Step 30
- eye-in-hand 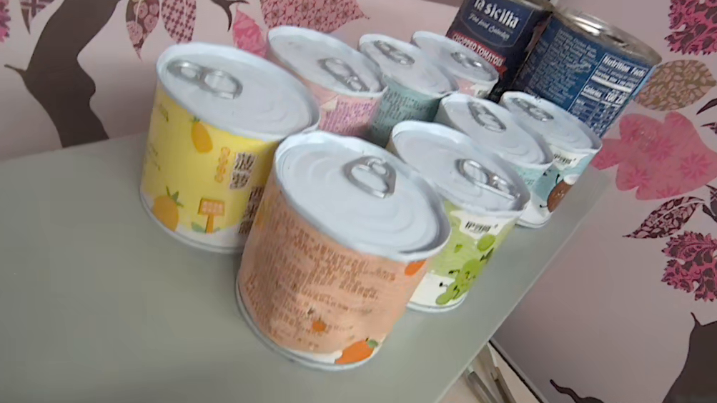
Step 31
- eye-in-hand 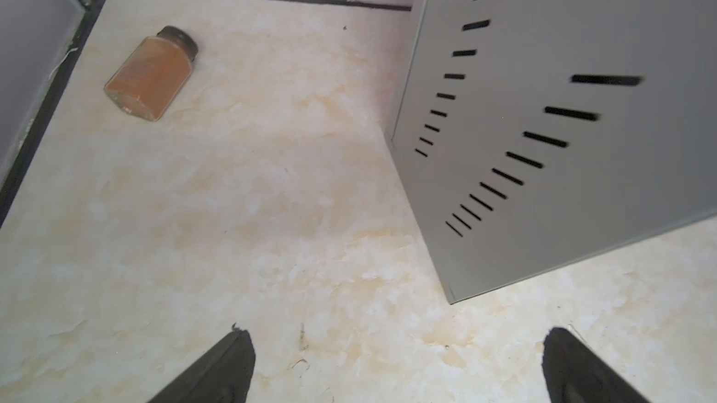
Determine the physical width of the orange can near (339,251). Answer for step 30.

Approximately 66 mm

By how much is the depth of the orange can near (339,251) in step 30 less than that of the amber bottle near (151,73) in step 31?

183 mm

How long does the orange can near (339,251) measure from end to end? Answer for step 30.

Approximately 94 mm

